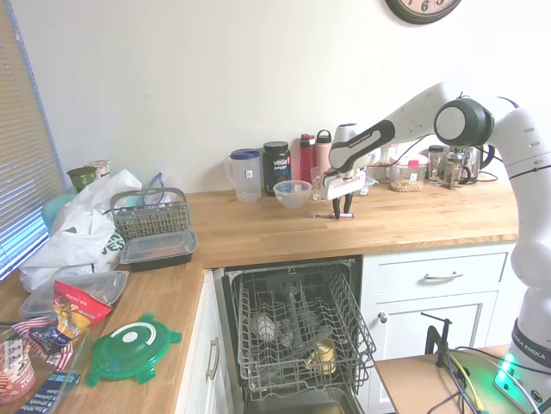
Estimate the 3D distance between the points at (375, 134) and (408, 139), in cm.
8.6
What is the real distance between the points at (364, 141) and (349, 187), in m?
0.306
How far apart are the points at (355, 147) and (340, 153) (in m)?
0.058
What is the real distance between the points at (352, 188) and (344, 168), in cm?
22.7
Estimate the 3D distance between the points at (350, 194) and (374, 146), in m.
0.351
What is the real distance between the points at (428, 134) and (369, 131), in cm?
15.1
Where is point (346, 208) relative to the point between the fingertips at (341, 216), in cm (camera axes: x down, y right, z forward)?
-3.0, 1.9, -0.3
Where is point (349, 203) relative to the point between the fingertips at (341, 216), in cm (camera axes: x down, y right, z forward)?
-4.6, 3.0, -1.2
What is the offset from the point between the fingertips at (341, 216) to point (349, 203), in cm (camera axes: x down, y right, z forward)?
-4.9, 2.6, -1.6
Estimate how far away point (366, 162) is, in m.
1.088
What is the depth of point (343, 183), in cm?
123.1
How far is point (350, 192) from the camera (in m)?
1.283
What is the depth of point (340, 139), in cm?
115.3
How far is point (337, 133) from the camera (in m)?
1.157
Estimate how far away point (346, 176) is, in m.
1.199
